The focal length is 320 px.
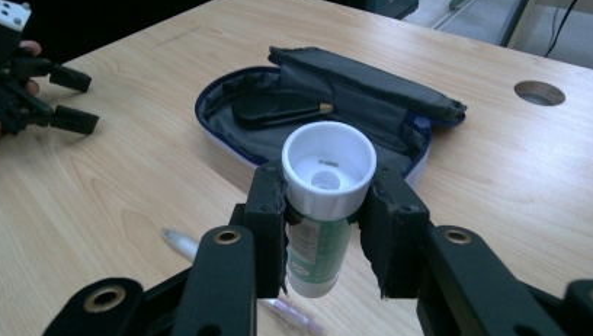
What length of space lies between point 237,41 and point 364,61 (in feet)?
0.64

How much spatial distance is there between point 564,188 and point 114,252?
37.5cm

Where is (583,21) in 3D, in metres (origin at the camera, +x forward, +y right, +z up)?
(1.780, 1.630, 0.834)

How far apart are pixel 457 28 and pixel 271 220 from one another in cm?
220.9

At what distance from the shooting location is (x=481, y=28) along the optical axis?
185.4 centimetres

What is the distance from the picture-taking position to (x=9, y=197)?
29.6cm

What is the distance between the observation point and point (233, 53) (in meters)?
0.46

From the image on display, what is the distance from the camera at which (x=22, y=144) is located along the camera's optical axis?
1.135ft

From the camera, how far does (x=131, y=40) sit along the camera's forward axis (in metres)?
0.50

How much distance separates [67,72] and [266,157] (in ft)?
0.96

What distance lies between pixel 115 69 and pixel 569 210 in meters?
0.54

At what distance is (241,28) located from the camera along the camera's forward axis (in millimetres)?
509

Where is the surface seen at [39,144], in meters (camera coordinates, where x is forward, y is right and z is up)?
(0.344, -0.281, 0.026)

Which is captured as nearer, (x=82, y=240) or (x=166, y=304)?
(x=166, y=304)

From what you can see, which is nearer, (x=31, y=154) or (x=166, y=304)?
(x=166, y=304)

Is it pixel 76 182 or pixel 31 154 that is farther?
pixel 31 154

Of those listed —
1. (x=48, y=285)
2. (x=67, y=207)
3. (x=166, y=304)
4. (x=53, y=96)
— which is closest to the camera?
(x=166, y=304)

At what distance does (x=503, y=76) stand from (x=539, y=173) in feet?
0.52

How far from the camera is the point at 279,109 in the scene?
0.32m

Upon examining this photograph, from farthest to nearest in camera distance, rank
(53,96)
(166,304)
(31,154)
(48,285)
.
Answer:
(53,96)
(31,154)
(48,285)
(166,304)

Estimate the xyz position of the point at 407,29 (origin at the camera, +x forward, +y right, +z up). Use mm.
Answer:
(474, 168, 209)

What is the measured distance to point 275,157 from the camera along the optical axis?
11.28 inches

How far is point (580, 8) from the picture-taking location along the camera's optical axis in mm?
1233
